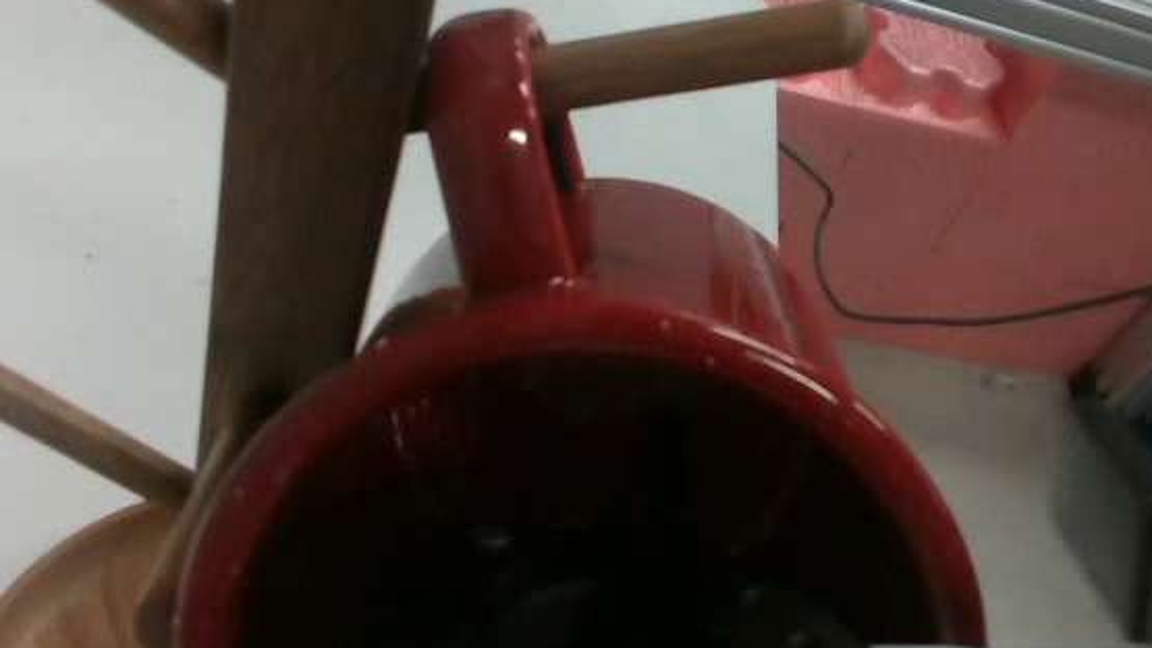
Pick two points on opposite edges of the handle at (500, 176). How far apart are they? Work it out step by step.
True size ~ 3.7 cm
Opposite edges: (473, 15), (519, 288)
Size in pixels = sqrt((519 - 473)**2 + (288 - 15)**2) = 277 px
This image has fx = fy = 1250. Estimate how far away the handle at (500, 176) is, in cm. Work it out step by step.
Distance = focal length * true size / size in pixels = 1250 * 3.7 / 277 = 16.7 cm
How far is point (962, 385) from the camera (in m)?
1.36
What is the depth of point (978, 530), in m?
1.25
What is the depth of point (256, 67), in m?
0.15
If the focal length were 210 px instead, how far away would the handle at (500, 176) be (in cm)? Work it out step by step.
Distance = focal length * true size / size in pixels = 210 * 3.7 / 277 = 2.8 cm
